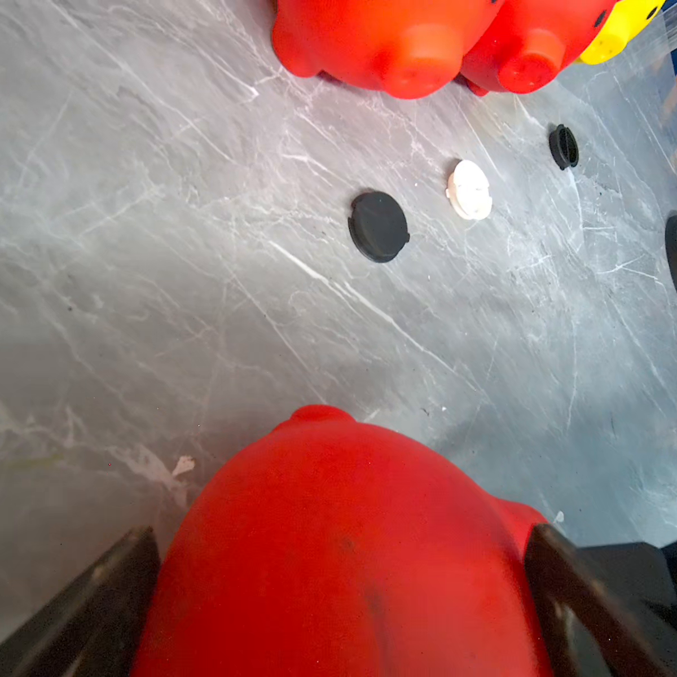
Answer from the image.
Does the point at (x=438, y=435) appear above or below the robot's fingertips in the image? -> above
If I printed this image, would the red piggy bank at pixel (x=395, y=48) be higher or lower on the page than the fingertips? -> higher
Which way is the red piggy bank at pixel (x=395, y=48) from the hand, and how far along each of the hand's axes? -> right 2.0 cm, then up 11.4 cm, then forward 11.5 cm
